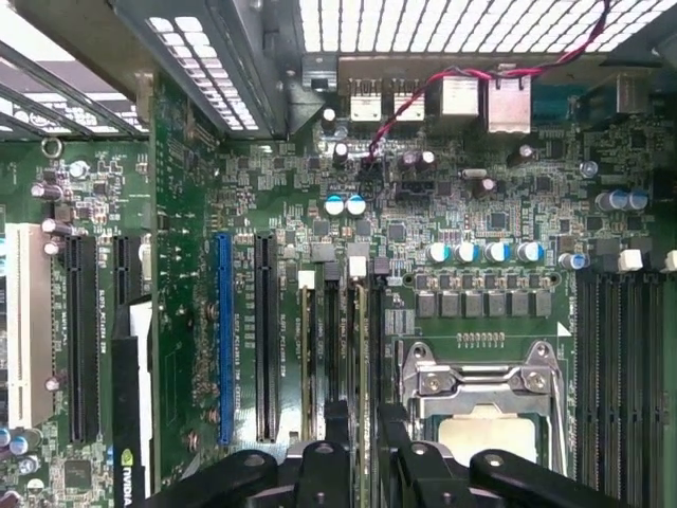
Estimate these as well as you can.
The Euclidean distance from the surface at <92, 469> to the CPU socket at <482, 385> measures 17.9 centimeters.
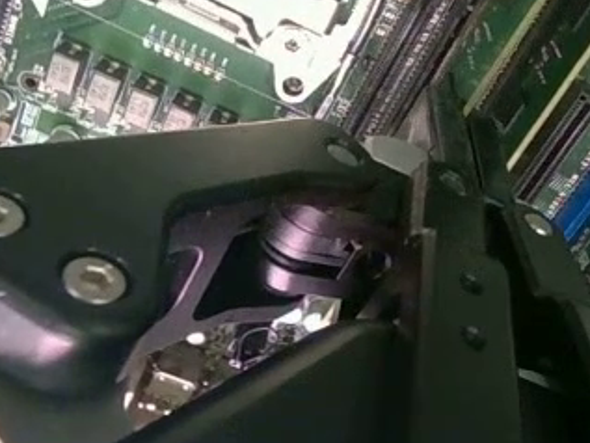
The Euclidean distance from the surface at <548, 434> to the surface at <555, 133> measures 11.7 centimeters.
